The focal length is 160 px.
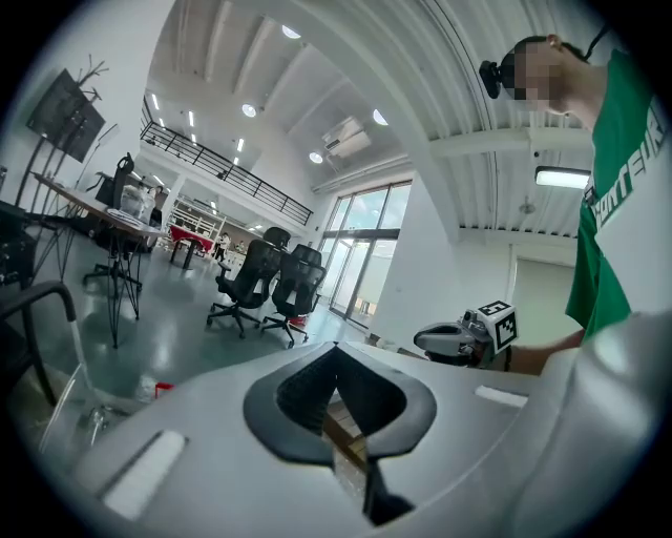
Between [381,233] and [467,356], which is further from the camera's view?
[381,233]

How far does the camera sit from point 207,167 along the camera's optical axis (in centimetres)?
425.7

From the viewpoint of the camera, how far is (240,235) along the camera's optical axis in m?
6.158

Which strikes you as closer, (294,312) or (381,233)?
(294,312)

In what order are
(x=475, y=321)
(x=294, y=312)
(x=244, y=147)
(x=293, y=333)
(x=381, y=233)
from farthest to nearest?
(x=244, y=147), (x=381, y=233), (x=293, y=333), (x=294, y=312), (x=475, y=321)

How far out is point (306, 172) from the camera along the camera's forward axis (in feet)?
21.492

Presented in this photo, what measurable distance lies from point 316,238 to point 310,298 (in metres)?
4.710

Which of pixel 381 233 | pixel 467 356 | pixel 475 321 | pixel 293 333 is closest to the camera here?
pixel 467 356

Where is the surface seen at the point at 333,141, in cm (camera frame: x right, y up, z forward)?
(-3.5, 368.9, 400.3)

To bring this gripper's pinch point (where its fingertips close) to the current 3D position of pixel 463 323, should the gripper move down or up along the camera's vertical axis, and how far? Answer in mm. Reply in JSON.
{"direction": "down", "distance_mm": 60}

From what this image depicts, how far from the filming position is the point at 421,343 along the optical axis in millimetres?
242

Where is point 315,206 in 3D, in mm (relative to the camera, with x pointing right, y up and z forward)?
(-896, 2800, 7193)

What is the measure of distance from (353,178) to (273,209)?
3277 mm

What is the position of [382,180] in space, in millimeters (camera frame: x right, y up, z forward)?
(1546, 2759, 4642)

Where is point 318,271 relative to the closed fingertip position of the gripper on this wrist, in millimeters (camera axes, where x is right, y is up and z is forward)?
(-175, -7, 1550)

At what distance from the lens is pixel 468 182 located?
1512 millimetres

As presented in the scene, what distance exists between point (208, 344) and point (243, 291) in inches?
22.76

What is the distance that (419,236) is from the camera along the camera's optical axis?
10.374 ft

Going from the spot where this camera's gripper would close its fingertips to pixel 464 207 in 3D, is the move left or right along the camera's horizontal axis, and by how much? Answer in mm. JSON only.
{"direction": "right", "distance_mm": 1995}

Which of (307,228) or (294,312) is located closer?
(294,312)

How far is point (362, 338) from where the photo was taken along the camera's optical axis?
3.051m

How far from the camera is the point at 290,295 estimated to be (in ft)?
5.578

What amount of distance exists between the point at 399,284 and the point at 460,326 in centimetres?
314.0

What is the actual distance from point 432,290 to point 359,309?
1.975 meters

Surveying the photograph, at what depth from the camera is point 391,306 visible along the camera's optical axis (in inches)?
124.06

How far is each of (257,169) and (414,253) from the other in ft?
20.740

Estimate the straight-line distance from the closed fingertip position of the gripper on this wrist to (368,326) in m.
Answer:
3.947
